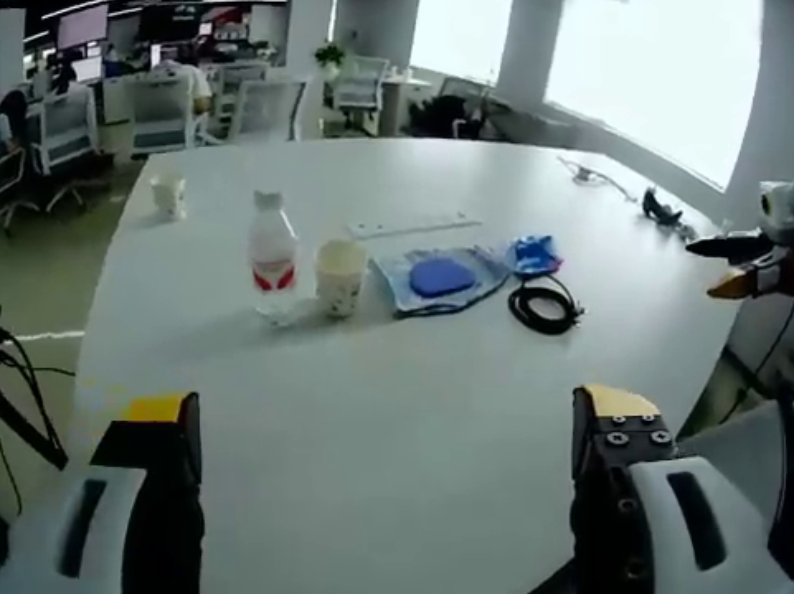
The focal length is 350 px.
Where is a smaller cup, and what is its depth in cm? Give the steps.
Location: (339, 259)
Opposite edges: (330, 315), (345, 239)
Span in the image = √((345 - 330)² + (315 - 239)²) = 77 px
True span ≈ 9.9 cm
Distance = focal length · true span / span in the image = 350 · 9.9 / 77 = 45.0 cm
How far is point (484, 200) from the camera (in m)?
0.84
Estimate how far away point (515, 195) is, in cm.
90.1
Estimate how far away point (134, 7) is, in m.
3.99
